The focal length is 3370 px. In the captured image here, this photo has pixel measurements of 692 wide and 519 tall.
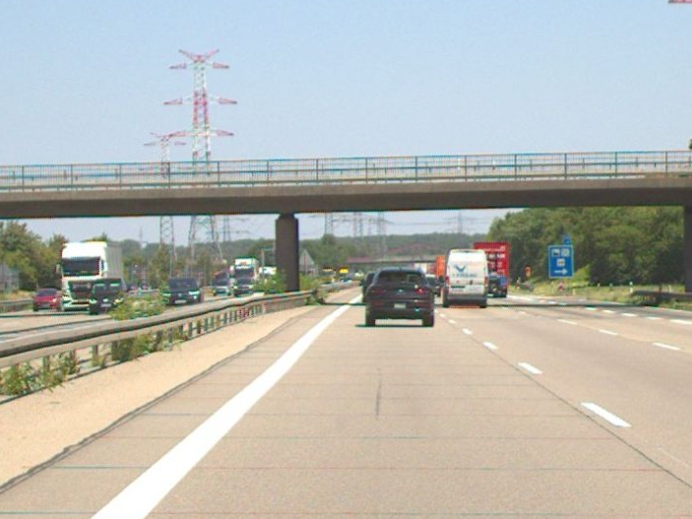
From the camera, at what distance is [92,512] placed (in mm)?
20698

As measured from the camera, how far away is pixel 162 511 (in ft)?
68.3

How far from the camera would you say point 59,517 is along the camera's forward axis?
810 inches

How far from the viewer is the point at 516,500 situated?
2209 centimetres

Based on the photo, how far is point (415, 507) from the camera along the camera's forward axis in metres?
21.6

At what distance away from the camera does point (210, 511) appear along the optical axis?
68.6ft
